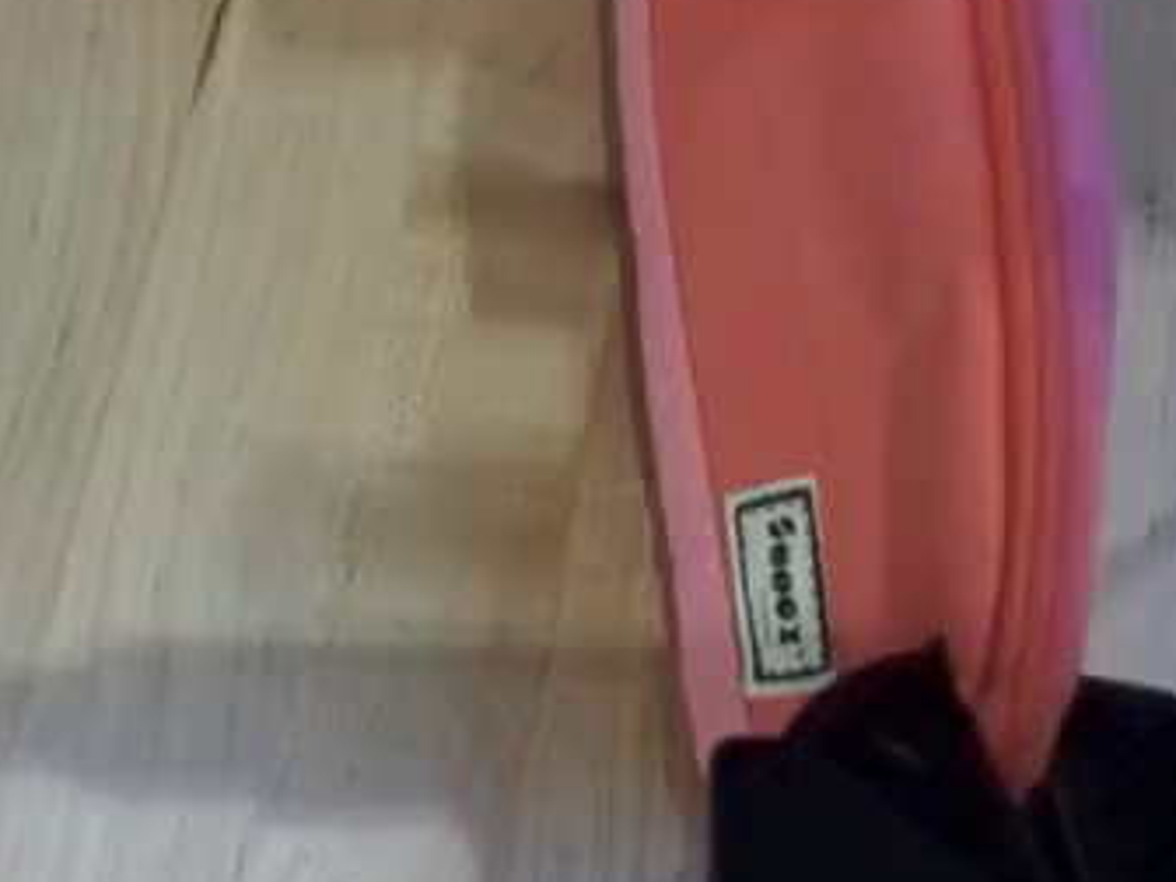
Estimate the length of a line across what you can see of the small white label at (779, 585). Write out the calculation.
Physical size ~ 3.4 cm
Edge pixels: (770, 486), (789, 691)
Apparent size = sqrt((789 - 770)**2 + (691 - 486)**2) = 206 px
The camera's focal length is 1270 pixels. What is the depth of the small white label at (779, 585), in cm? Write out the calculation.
Distance from the camera = focal length * physical size / apparent size = 1270 * 3.4 / 206 = 21.0 cm
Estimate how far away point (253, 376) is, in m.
0.256
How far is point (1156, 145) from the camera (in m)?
0.308
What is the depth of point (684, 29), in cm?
21.6
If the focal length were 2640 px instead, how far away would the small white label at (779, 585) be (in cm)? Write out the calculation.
Distance from the camera = focal length * physical size / apparent size = 2640 * 3.4 / 206 = 43.6 cm
